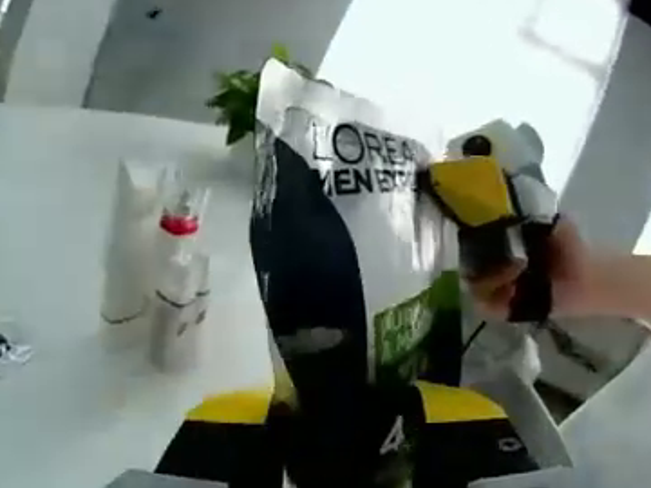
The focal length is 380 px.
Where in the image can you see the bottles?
(165, 262)

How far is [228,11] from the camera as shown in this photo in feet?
7.946

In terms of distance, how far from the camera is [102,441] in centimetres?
22.9

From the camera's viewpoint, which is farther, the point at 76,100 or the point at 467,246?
the point at 76,100

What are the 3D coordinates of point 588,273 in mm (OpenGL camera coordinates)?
(199, -25, -240)

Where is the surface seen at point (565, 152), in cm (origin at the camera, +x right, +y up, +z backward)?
(144.7, 53.5, -193.7)

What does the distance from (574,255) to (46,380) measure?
0.432 m

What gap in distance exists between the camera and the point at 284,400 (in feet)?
0.316

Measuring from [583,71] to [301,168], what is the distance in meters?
2.532

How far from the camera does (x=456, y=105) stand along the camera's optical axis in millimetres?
2115

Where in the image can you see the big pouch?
[344, 250]

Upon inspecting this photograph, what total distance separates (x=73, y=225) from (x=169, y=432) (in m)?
0.356

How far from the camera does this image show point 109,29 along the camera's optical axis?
2695 millimetres

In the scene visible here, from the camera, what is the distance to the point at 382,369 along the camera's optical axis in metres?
0.106

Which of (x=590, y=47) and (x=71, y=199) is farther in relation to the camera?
(x=590, y=47)

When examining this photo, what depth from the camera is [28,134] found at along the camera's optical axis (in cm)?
65.5

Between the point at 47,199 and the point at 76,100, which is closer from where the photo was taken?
the point at 47,199

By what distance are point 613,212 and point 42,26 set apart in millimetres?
3874

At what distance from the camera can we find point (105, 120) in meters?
1.007
